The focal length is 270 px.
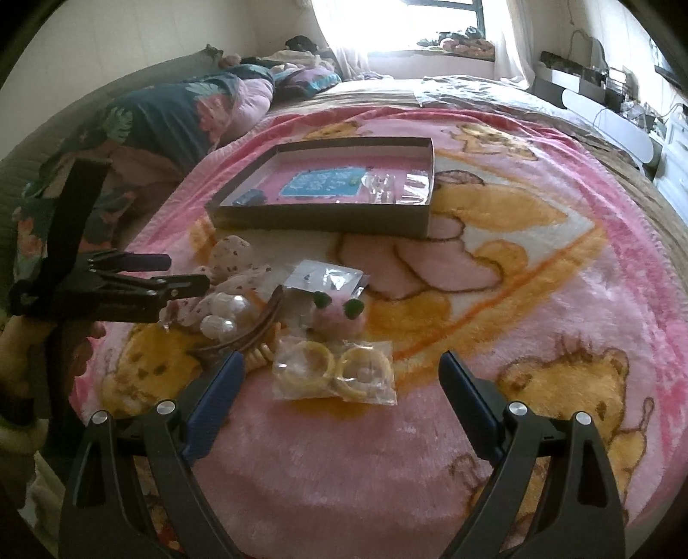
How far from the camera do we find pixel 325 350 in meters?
0.176

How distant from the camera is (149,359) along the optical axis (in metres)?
0.209

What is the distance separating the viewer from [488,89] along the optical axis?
91.6 cm

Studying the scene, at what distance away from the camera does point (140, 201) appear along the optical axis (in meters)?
0.508

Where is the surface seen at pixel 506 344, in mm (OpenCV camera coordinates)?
(127, 47, 171)

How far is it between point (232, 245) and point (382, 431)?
21.7cm

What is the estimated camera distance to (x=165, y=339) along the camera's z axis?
0.735 ft

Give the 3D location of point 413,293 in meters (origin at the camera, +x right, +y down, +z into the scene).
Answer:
(0.062, 0.009, 0.222)

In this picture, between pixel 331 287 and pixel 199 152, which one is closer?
pixel 331 287

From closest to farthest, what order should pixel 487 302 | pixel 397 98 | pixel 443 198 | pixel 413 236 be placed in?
pixel 487 302 → pixel 413 236 → pixel 443 198 → pixel 397 98

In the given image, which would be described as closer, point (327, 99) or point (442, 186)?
point (442, 186)

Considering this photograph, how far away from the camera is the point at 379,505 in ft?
0.378

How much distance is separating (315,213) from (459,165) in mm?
263

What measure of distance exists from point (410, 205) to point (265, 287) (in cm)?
16.3

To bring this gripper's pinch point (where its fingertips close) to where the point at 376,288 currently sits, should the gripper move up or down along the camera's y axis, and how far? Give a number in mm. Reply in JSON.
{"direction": "up", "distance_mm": 32}

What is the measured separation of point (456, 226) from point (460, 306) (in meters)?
0.112

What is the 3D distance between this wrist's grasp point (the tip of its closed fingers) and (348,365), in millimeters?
42

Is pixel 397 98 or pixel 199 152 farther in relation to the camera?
pixel 397 98

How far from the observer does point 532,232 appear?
0.800 ft

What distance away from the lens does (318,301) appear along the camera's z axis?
0.624ft

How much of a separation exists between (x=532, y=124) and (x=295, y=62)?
198.3 centimetres

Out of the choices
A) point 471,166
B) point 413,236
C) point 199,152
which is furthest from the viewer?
point 199,152

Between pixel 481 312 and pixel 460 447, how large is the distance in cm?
11.1

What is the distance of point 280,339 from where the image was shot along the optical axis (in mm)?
188

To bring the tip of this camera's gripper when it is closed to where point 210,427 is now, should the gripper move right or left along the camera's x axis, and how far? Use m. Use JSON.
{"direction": "left", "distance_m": 0.048}

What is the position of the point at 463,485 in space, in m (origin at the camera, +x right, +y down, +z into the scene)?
(0.074, 0.123, 0.112)

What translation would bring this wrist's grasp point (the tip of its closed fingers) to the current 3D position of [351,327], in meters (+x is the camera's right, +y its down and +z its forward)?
(0.006, -0.005, 0.055)
